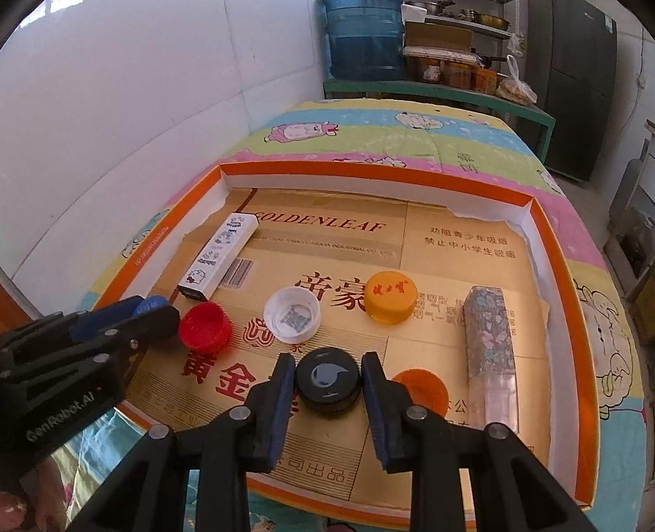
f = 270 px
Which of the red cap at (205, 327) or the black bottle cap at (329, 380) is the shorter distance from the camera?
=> the black bottle cap
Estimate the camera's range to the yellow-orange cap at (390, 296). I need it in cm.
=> 14.5 cm
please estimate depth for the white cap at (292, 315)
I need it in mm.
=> 149 mm
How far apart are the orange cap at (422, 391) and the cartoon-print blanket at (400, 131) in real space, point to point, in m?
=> 0.383 m
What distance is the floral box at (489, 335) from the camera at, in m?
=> 0.116 m
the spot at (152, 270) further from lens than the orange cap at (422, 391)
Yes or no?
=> yes
